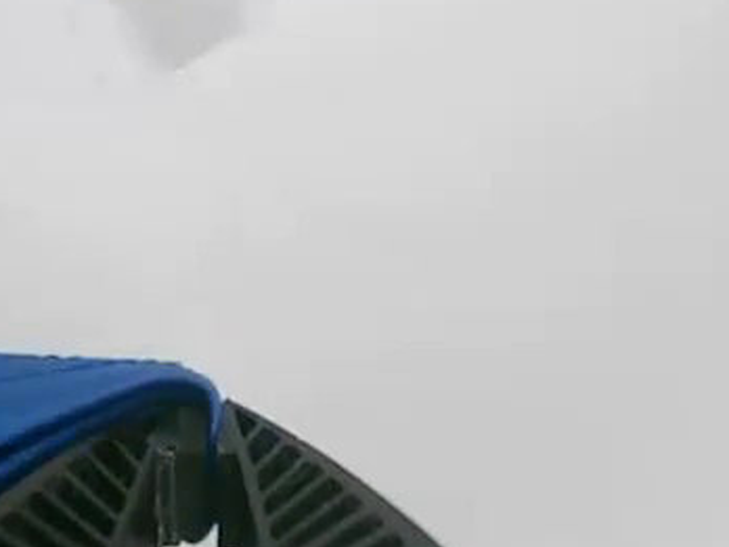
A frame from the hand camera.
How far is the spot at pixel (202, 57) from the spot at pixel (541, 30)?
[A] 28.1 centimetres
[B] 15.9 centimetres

B

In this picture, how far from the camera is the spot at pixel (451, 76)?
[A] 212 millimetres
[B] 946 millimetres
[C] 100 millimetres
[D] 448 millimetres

D

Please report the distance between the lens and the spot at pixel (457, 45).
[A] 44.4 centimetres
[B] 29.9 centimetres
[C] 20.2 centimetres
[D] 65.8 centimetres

A

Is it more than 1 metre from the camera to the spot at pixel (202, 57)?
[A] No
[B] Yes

A

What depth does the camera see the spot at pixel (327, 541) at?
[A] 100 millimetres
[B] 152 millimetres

A

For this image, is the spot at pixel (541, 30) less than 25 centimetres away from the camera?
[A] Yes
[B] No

B

